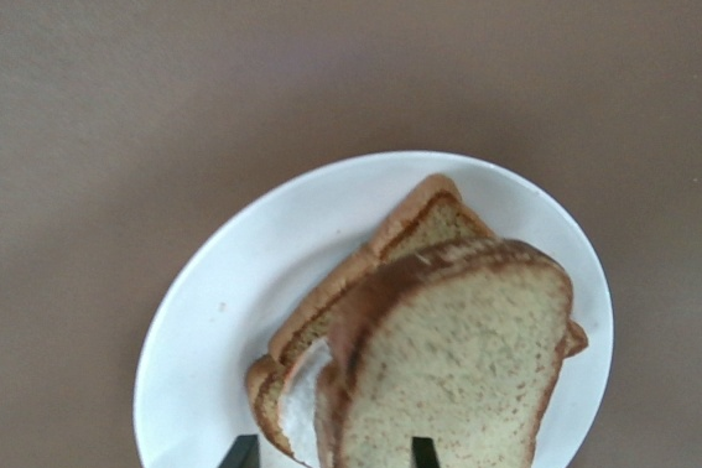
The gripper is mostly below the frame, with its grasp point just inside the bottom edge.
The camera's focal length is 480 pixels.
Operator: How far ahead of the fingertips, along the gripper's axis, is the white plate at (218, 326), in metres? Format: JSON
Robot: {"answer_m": 0.029}
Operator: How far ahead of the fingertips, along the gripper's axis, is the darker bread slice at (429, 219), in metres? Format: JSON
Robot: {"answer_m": 0.027}
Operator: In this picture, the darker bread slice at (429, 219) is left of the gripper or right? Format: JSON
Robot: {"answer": "right"}
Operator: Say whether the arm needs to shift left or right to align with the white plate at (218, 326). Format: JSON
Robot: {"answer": "left"}
